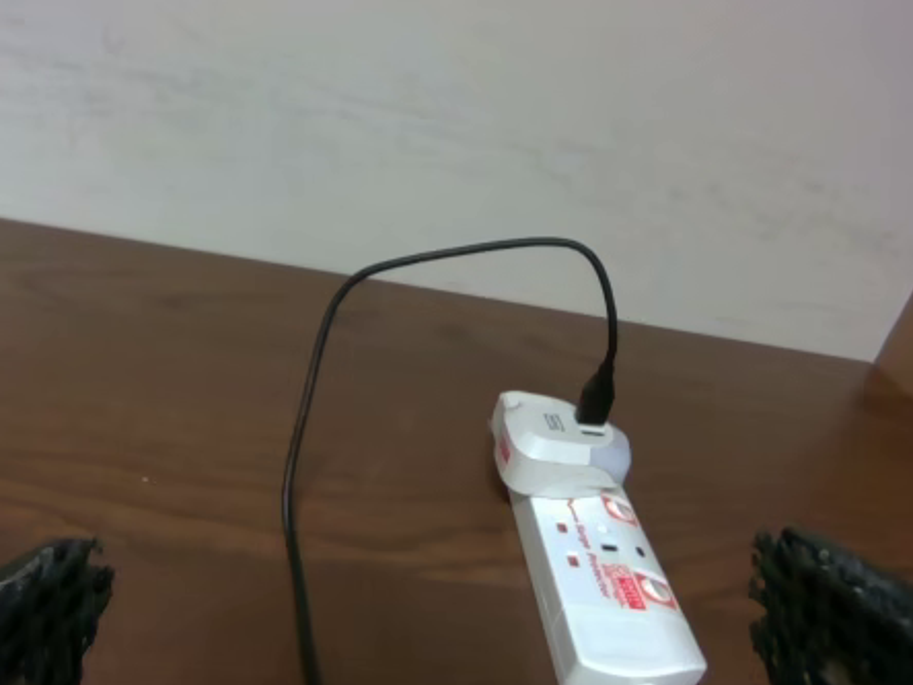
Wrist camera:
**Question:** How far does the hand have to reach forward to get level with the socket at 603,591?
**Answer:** 0.163 m

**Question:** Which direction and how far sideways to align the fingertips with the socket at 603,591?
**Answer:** Right: 0.087 m

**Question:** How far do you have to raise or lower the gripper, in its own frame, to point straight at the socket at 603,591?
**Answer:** Down: 0.156 m

